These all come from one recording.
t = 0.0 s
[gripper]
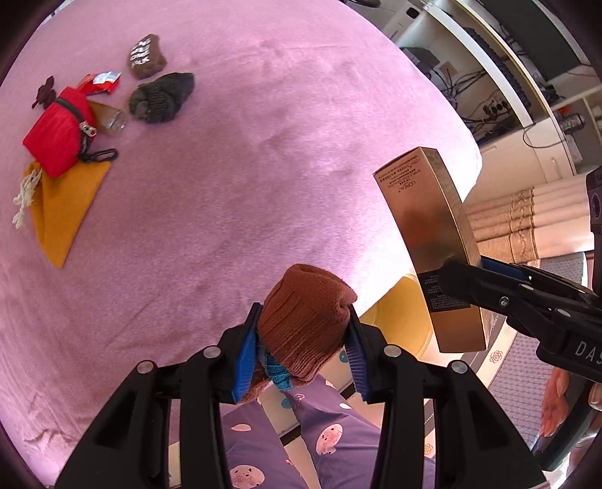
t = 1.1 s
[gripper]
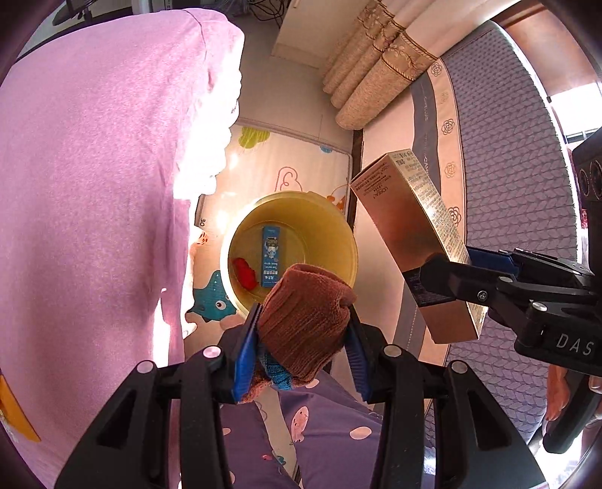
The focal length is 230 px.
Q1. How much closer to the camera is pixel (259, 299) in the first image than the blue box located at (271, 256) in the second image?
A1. 46.0 cm

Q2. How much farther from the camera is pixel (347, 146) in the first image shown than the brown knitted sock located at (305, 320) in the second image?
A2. 15.2 cm

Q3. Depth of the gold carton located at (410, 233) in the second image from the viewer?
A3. 11.7 cm

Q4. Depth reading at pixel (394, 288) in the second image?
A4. 50.4 cm

